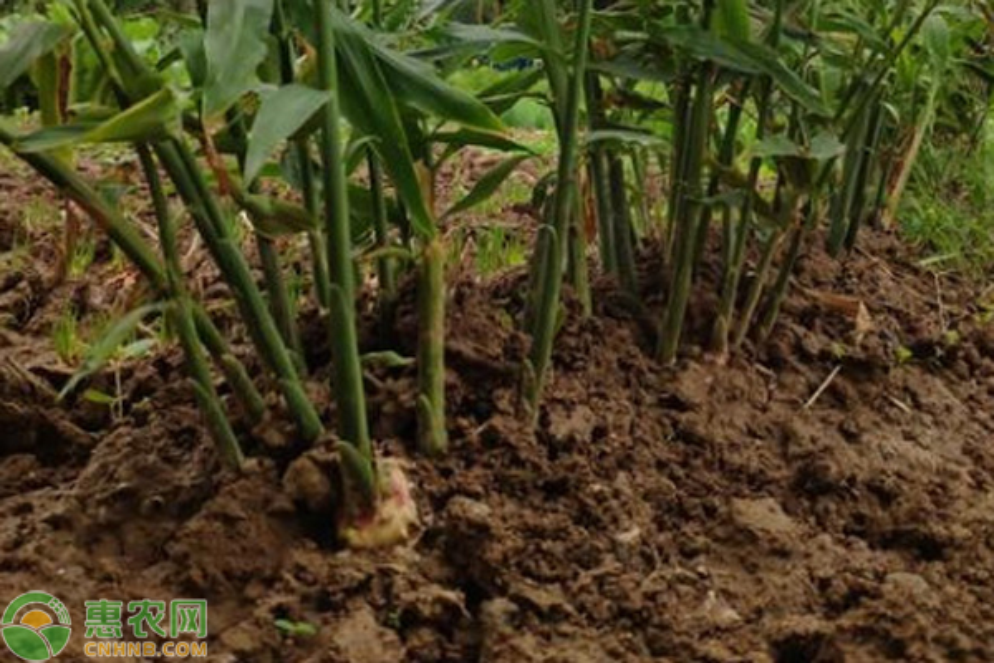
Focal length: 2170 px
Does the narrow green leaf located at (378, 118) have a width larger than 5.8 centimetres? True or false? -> False.
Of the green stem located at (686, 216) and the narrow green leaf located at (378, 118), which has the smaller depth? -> That's the narrow green leaf.
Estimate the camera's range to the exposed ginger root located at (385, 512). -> Close to 146 centimetres.
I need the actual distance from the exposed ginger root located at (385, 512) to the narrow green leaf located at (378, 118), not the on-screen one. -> Around 27 centimetres.
